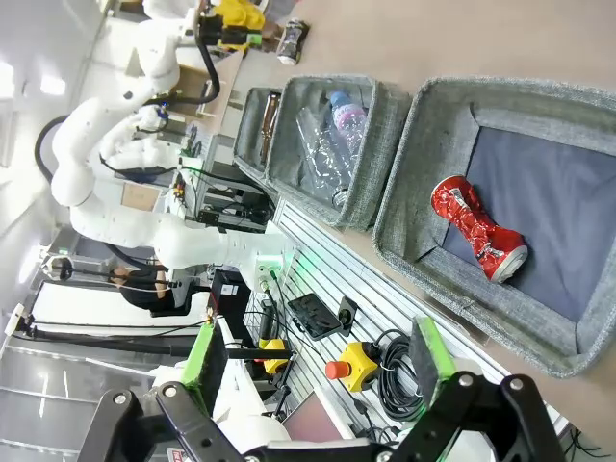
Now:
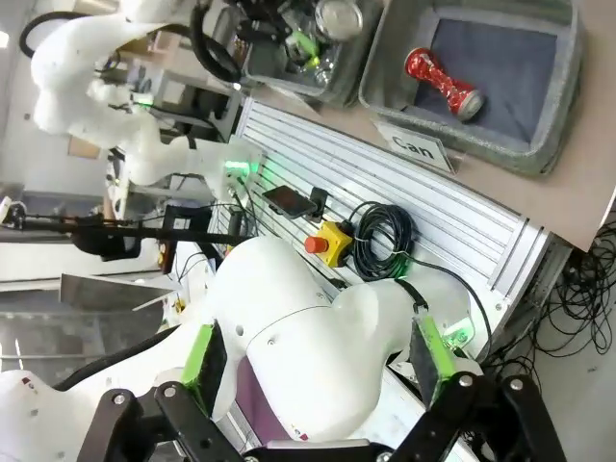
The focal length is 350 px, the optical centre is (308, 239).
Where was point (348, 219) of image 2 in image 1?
[376, 341]
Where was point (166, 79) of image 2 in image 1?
[216, 144]
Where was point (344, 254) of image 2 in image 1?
[368, 379]
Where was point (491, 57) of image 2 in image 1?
[542, 189]
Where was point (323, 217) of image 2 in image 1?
[352, 331]
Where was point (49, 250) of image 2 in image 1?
[100, 297]
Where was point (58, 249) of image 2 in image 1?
[106, 297]
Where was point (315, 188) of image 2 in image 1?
[345, 297]
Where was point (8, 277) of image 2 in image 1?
[56, 319]
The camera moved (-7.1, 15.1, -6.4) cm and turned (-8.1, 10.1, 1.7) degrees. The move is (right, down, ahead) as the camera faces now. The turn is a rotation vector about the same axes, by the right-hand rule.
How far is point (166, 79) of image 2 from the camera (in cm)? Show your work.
Same point in image 1: (216, 144)
Lens distortion: too large to triangulate
Depth: about 203.0 cm
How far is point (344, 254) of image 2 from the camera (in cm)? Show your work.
Same point in image 1: (368, 379)
Lens distortion: too large to triangulate
Depth: about 77.3 cm
